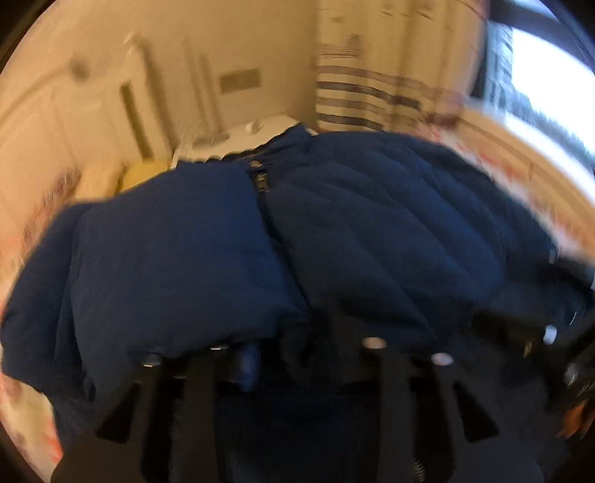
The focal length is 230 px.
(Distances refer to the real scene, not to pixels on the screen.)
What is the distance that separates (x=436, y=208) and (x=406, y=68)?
0.553 meters

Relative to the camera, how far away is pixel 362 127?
72.2cm

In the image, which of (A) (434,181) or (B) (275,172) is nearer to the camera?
(A) (434,181)

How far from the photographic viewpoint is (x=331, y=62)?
59.2cm

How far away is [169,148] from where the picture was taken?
2.579ft

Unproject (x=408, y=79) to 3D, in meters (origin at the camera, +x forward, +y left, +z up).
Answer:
(0.440, -0.295, 0.439)

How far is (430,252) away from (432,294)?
0.028 m

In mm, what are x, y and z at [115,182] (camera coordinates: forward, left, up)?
(628, 675, 230)

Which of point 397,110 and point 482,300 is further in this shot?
point 397,110

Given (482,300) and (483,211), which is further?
(483,211)

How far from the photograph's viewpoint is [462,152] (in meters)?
0.350

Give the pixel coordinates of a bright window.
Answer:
(550,93)

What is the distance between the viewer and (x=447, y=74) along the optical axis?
0.295 meters

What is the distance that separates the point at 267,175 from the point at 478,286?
0.774 ft

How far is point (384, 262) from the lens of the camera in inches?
5.32

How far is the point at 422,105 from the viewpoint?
0.390 metres

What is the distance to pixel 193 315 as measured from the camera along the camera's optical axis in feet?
0.280

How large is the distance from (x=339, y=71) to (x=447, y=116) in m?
0.421
